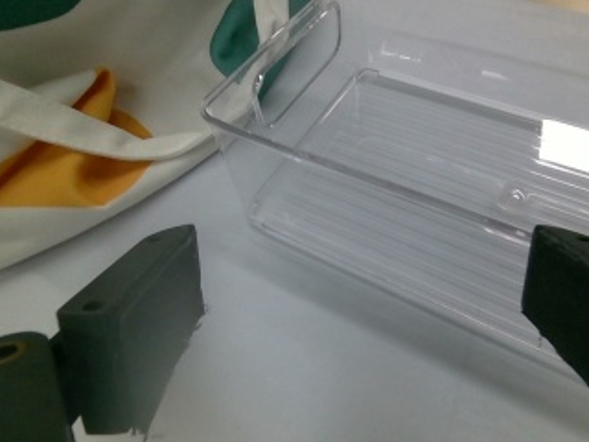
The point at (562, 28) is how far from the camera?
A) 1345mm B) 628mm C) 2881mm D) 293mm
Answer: D)
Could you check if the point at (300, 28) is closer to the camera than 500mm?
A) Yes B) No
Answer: A)
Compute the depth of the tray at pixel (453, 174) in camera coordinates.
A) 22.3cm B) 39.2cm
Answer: A)
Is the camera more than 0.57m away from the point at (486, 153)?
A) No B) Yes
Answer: A)
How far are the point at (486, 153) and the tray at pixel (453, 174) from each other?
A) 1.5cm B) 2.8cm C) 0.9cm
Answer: B)
